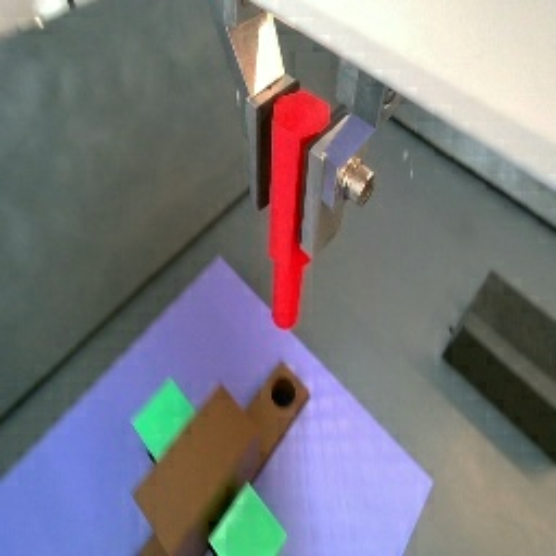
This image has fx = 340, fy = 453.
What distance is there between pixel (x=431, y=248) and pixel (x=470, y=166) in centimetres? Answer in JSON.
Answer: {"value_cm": 13.8}
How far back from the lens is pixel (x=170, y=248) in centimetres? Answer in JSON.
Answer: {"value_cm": 38.8}
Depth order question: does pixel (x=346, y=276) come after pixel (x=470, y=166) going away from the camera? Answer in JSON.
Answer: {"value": false}
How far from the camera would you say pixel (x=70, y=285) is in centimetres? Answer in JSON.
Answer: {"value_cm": 33.1}
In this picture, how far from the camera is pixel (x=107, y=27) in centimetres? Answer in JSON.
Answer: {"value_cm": 34.0}
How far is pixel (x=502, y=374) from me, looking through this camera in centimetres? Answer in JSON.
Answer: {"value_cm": 30.6}
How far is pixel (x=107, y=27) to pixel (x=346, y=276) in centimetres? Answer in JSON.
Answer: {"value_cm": 32.0}
